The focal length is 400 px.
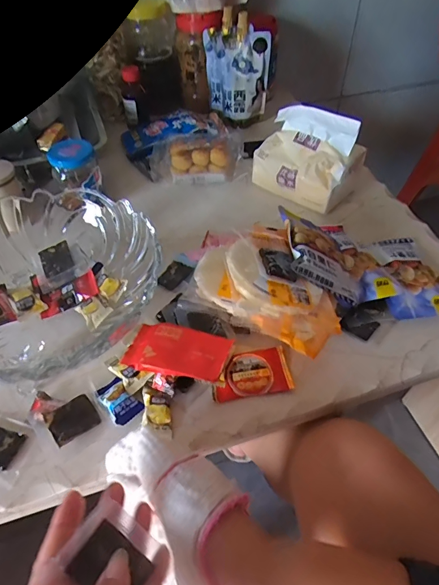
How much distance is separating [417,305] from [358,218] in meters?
0.181

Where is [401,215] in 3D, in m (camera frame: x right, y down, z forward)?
(0.256, -0.109, 0.567)

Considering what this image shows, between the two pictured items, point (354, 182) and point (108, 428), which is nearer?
point (108, 428)

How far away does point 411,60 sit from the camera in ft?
3.054

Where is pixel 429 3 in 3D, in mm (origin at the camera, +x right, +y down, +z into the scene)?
(420, -580, 810)

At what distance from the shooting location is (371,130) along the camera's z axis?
4.105 feet

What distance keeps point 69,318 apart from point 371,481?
33.4 centimetres

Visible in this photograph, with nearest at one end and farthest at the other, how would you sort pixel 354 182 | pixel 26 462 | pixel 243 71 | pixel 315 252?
1. pixel 26 462
2. pixel 315 252
3. pixel 354 182
4. pixel 243 71

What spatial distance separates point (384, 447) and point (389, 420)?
0.583 m

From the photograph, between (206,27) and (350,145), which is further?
(206,27)

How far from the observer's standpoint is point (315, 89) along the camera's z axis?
1.011 metres

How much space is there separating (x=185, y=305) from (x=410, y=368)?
23.8 cm

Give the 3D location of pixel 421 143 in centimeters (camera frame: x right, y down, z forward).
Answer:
(56.4, -41.6, 112.3)

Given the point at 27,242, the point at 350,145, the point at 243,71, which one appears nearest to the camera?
the point at 27,242

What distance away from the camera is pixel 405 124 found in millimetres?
1106

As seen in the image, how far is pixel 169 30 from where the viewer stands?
2.263ft

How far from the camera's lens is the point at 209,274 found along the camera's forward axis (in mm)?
413

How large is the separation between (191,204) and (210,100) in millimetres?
254

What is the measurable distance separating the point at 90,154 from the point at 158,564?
465mm

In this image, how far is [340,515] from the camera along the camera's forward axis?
1.002ft

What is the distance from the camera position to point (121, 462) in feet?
1.045

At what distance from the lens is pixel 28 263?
455mm

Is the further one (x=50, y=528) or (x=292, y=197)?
(x=292, y=197)
